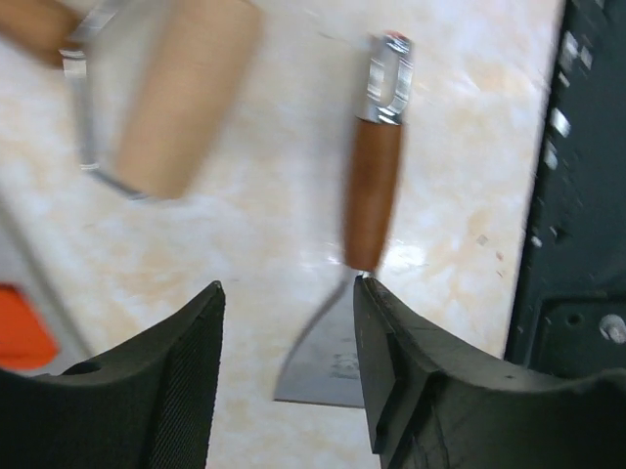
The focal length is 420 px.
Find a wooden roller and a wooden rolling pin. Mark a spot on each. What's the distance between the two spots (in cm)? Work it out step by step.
Wooden roller: pixel (203, 53), depth ≈ 17.3 cm
Wooden rolling pin: pixel (36, 21), depth ≈ 17.8 cm
Gap across the image ≈ 7.5 cm
Depth gap = 17.8 - 17.3 = 0.5 cm
Straight-line distance = √(gap across the image² + depth gap²) = √(7.5² + 0.5²) = 7.5 cm
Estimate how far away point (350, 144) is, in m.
0.219
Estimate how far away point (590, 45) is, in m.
0.194
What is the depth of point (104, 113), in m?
0.221
